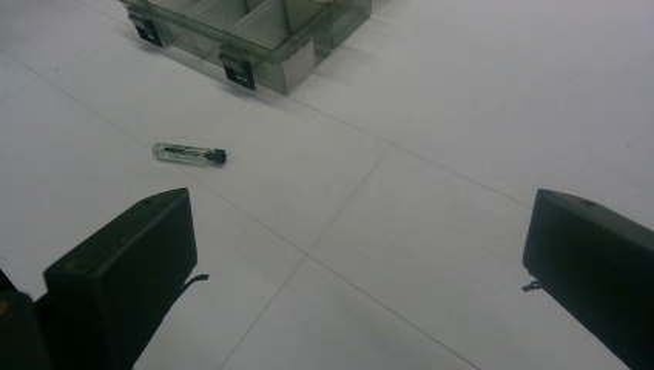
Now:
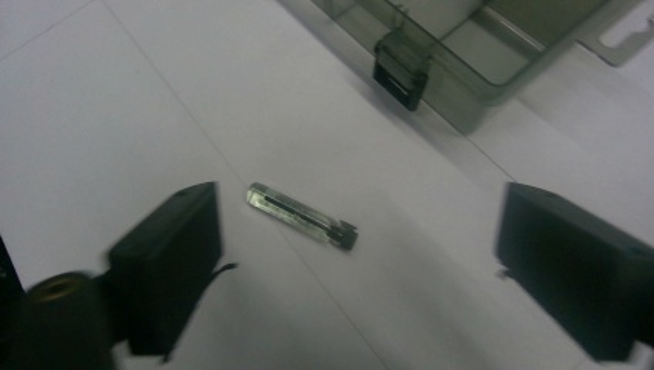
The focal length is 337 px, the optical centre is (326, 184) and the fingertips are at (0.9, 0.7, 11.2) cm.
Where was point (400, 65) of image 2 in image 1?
[232, 60]
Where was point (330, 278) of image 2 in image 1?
[212, 182]
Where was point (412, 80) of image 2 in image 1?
[241, 66]
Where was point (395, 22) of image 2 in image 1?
[225, 39]
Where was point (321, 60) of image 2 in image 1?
[197, 80]
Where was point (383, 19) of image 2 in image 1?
[218, 39]
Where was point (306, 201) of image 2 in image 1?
[191, 145]
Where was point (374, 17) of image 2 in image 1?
[215, 41]
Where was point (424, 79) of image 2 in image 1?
[248, 65]
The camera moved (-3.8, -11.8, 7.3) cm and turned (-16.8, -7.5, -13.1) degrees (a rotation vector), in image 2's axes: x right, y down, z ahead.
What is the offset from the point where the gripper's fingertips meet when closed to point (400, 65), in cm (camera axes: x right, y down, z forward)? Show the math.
In image 1: (232, 60)
Lens distortion: small
With the camera's turn undone = (232, 60) rotated by (16.8, 7.5, 13.1) degrees = (313, -81)
Shift in y = -81 - 65 = -146 px
Pixels from centre = -81 - 184 = -265 px
Depth = (focal length · move down - pixels from centre · move ahead) / shift = (337 · (-11.8) - (-265) · 7.3) / (-146) = (-3976.6 - (-1934.5)) / (-146) = -2042.1 / (-146) = 14.0 cm
Right of the camera = (x - centre x) · depth / focal length = (400 - 326) · 14.0 / 337 = 3.1 cm
Down from the camera = (y - centre y) · depth / focal length = (65 - 184) · 14.0 / 337 = -4.9 cm
From the fingertips = (right, down, depth) - fingertips = (3.1, -4.9, 14.0) - (0.9, 0.7, 11.2) = (2.2, -5.6, 2.8) cm
Would the fingertips close on that exact spot? no
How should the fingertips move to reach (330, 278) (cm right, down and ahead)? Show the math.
In image 1: (212, 182)
Lens distortion: small
With the camera's turn undone = (212, 182) rotated by (16.8, 7.5, 13.1) degrees = (269, 61)
Shift in y = 61 - 278 = -217 px
Pixels from centre = 61 - 184 = -123 px
Depth = (focal length · move down - pixels from centre · move ahead) / shift = (337 · (-11.8) - (-123) · 7.3) / (-217) = (-3976.6 - (-897.9)) / (-217) = -3078.7 / (-217) = 14.2 cm
Right of the camera = (x - centre x) · depth / focal length = (330 - 326) · 14.2 / 337 = 0.2 cm
Down from the camera = (y - centre y) · depth / focal length = (278 - 184) · 14.2 / 337 = 4.0 cm
From the fingertips = (right, down, depth) - fingertips = (0.2, 4.0, 14.2) - (0.9, 0.7, 11.2) = (-0.7, 3.3, 3.0) cm
Would the fingertips close on that exact spot? no
